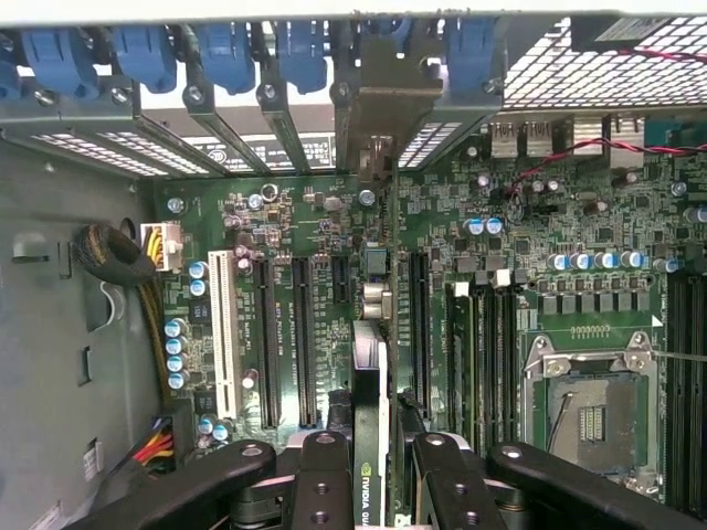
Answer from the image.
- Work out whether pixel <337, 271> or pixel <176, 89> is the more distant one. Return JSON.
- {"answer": "pixel <337, 271>"}
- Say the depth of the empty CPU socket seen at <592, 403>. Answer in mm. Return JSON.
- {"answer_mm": 238}
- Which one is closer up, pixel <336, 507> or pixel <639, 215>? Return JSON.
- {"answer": "pixel <336, 507>"}
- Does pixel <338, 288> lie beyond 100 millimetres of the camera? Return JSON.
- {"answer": true}
